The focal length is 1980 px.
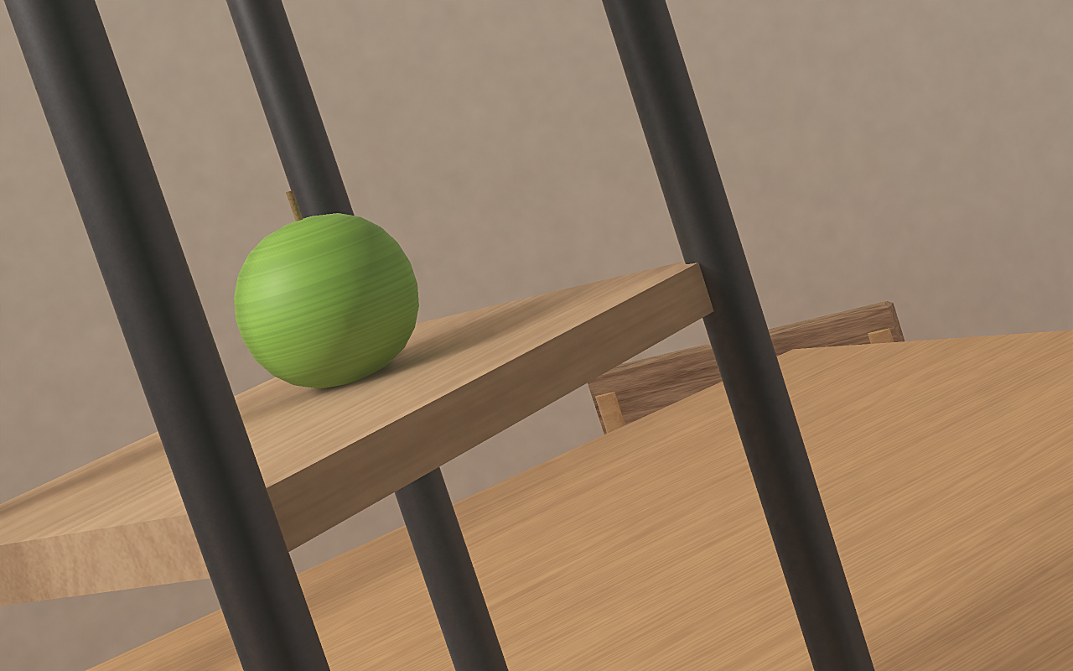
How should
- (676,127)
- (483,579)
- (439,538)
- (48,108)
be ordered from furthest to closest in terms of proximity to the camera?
(483,579)
(439,538)
(676,127)
(48,108)

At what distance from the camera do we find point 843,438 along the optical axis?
1398 millimetres

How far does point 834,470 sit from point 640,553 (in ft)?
0.49

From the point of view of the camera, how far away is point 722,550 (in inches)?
47.81

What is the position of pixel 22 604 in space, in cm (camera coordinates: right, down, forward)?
(-97.3, 50.8, 375.0)

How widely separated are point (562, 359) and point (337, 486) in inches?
4.24

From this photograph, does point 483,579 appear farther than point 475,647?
Yes

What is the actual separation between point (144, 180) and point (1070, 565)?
2.084 ft

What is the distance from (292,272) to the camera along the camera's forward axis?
2.076ft

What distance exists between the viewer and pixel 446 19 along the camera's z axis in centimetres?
396.6

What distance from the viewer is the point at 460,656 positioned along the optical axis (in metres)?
0.80

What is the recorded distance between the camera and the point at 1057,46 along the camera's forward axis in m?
4.39

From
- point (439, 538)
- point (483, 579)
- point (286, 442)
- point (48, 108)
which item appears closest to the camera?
point (48, 108)

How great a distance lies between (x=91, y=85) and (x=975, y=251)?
401.8 centimetres

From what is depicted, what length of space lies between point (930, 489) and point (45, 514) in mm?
721

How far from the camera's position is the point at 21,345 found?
373.5 cm

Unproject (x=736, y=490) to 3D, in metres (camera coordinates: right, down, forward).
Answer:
(0.136, 0.105, 1.351)

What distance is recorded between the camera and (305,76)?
77.4 centimetres

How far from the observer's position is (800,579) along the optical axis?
69.2cm

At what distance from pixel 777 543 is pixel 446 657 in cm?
51.9

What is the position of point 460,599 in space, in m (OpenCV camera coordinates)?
(-0.030, 0.106, 0.796)

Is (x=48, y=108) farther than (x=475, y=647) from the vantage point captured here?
No

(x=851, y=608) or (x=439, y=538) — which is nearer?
(x=851, y=608)
